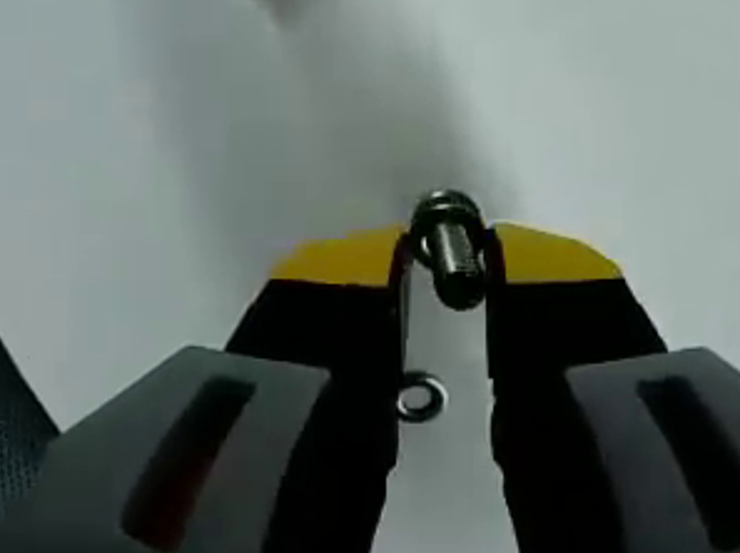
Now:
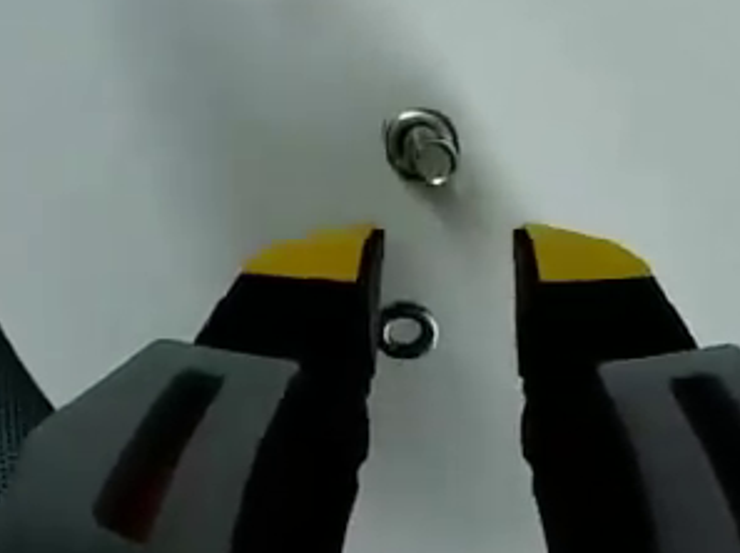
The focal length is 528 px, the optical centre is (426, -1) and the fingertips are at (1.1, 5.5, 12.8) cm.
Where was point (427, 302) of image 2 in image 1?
[437, 372]
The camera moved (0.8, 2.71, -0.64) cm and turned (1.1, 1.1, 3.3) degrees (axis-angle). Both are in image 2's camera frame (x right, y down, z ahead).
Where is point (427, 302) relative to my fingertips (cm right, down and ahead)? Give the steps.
Match in image 1: (437, 372)
Lens distortion: too large to triangulate
Depth: about 13.8 cm
Right of the camera: about 0.0 cm
Down from the camera: about 9.0 cm
Offset = (right, down, depth) - fingertips = (0.0, 9.0, 13.8) - (1.1, 5.5, 12.8) = (-1.1, 3.5, 1.0) cm
Between the fingers? no
